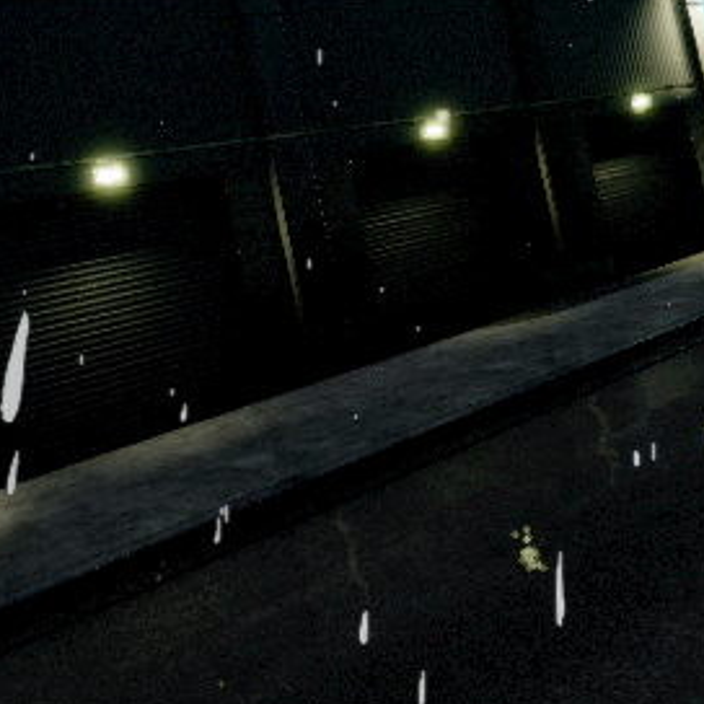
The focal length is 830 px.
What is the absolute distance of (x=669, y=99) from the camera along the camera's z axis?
2423 centimetres

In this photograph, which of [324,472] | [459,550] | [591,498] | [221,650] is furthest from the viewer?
[324,472]

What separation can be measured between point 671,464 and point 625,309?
29.5 ft

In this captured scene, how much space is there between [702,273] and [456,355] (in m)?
7.90

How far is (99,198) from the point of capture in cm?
1457

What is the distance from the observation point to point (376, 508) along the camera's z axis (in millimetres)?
9644

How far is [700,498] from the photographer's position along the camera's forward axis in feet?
26.8

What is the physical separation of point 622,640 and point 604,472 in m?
3.37

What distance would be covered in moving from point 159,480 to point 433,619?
5766 mm

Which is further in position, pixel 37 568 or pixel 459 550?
pixel 37 568

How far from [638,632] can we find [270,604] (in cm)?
311

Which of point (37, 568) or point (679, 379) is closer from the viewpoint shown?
point (37, 568)

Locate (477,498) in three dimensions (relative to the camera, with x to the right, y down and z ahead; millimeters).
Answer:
(1299, 1450, 9325)

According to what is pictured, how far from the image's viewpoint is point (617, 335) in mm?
15068

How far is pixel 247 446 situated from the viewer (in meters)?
12.5

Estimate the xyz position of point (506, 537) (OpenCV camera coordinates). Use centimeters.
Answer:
(139, 161, 819)

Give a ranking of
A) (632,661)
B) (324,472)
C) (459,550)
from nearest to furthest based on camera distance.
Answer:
(632,661) → (459,550) → (324,472)

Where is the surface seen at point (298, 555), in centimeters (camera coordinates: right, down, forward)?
(-56, 193, 876)

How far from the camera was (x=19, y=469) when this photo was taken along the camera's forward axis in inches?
545

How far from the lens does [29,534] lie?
34.1 feet

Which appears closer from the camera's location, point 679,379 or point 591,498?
point 591,498

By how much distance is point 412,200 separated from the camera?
61.7 feet

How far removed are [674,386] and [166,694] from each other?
27.0 ft
